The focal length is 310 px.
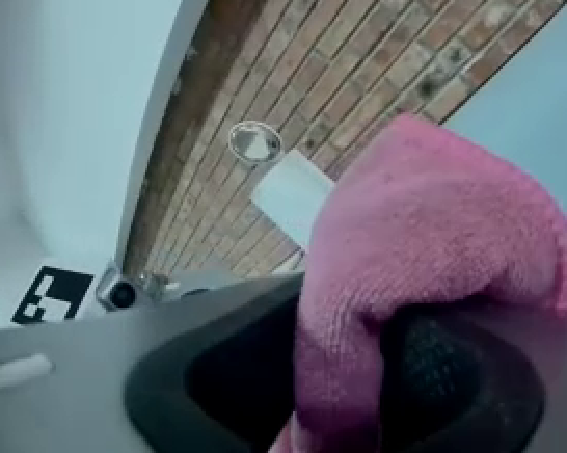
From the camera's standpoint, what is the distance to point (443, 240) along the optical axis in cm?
8.0

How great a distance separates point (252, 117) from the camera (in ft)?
2.933

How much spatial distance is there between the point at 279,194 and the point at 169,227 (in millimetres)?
1105

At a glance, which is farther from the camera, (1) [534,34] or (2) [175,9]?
(2) [175,9]

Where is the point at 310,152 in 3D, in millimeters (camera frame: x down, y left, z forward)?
(-203, -73, 861)

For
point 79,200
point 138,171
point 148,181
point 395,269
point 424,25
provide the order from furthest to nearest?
point 79,200 > point 148,181 > point 138,171 > point 424,25 > point 395,269

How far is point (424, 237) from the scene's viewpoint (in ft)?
0.269

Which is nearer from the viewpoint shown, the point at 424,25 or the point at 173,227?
the point at 424,25

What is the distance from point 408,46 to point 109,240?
73.52 inches

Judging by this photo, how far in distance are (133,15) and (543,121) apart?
3.226 feet

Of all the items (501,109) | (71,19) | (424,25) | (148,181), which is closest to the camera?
(501,109)

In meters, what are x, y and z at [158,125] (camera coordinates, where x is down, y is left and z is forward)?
(-0.338, 0.461, 1.083)

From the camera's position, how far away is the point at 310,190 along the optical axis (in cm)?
66.9

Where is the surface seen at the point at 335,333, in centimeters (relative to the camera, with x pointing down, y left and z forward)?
(3.0, -1.3, 8.9)

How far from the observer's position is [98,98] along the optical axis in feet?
3.450

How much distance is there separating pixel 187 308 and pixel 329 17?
27.94 inches

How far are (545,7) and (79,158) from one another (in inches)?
72.52

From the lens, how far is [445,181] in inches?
3.36

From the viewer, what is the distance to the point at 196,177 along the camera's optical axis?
48.33 inches

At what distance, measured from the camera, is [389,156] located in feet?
0.341

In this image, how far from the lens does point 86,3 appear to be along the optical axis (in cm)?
80.3

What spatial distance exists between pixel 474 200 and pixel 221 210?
1222 millimetres

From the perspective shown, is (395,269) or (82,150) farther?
(82,150)
